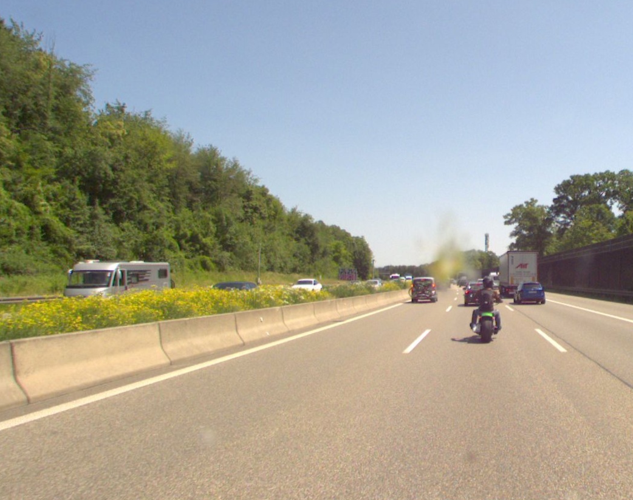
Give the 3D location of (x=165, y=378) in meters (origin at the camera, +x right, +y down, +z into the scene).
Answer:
(-2.28, 2.11, 10.61)

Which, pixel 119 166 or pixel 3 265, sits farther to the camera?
pixel 119 166

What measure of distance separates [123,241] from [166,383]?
176ft

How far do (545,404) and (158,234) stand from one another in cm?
6525

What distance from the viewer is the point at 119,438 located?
640cm

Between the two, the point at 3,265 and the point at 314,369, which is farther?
the point at 3,265

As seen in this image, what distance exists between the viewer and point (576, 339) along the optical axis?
44.8ft

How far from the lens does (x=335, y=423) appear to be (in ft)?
21.2

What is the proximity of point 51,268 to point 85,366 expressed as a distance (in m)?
44.1

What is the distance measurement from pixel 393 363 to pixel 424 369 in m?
1.23

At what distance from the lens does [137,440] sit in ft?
21.1

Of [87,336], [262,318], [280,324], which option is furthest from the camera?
[280,324]

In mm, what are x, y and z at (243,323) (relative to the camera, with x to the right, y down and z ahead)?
(-1626, 1889, 16116)

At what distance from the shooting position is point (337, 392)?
8.27 m

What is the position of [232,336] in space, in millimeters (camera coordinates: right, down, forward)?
(-1786, 2085, 15247)

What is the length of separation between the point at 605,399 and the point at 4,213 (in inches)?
2035

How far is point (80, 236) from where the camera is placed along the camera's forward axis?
57966 millimetres

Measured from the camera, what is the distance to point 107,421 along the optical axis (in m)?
7.42

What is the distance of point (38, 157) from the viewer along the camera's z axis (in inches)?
2477

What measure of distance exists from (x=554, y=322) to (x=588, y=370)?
11.4m

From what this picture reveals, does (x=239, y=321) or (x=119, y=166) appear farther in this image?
(x=119, y=166)

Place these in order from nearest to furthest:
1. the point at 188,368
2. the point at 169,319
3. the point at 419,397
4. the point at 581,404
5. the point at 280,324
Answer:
the point at 581,404 < the point at 419,397 < the point at 188,368 < the point at 169,319 < the point at 280,324

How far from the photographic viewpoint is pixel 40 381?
9199 millimetres
